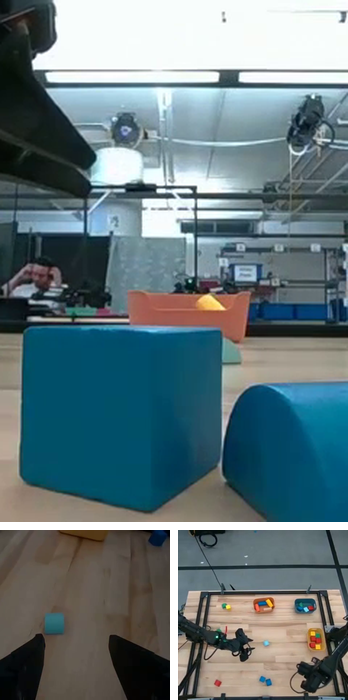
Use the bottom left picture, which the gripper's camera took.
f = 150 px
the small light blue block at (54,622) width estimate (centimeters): 3.1
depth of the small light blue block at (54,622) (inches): 9.2
